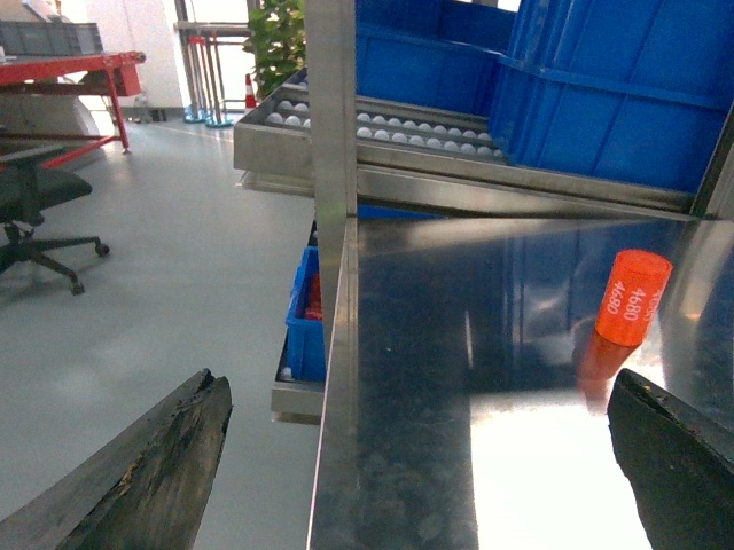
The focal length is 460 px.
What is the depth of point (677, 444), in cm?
7.8
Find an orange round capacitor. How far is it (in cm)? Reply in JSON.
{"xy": [640, 272], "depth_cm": 41.1}
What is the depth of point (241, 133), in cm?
69.5
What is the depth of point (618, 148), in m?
0.779
